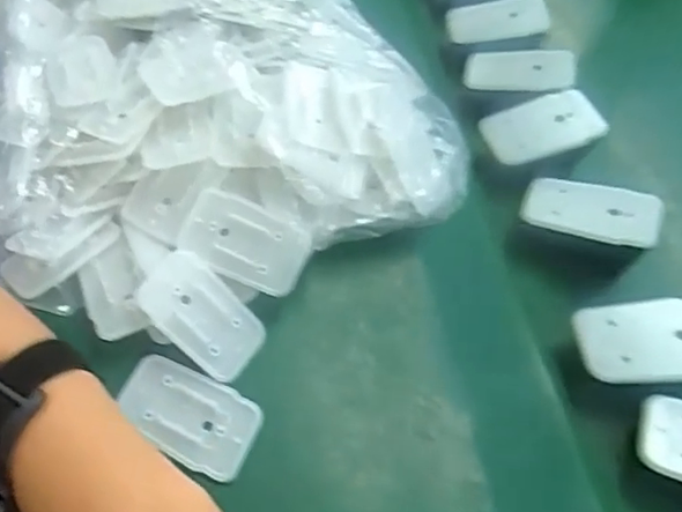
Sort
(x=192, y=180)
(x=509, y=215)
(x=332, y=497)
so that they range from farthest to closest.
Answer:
(x=509, y=215)
(x=192, y=180)
(x=332, y=497)

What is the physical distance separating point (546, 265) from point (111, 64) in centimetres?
30.0

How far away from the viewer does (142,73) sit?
15.27 inches

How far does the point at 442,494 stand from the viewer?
354 millimetres

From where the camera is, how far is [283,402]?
1.167ft

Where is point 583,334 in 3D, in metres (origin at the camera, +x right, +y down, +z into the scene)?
(0.120, 0.039, 0.398)

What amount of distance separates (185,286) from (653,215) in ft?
0.874

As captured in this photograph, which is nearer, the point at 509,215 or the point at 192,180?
the point at 192,180

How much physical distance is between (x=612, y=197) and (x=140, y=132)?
277mm

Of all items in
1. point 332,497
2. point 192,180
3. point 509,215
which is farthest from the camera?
point 509,215

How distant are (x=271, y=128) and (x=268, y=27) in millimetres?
101

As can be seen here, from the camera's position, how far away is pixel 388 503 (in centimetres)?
34.6

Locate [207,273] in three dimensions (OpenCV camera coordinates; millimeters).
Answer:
(-75, 9, 365)

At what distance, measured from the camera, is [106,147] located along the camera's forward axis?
1.209 feet

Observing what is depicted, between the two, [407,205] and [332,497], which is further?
[407,205]

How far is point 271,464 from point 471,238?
0.194 m

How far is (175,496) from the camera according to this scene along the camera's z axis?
0.260 metres

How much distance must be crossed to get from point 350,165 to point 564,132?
0.150 meters

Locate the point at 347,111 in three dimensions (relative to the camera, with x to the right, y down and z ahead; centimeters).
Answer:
(0.1, -8.5, 39.8)

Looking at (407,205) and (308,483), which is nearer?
(308,483)

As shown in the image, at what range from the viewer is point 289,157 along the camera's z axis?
377 millimetres

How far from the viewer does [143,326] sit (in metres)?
0.349

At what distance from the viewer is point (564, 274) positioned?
17.99 inches
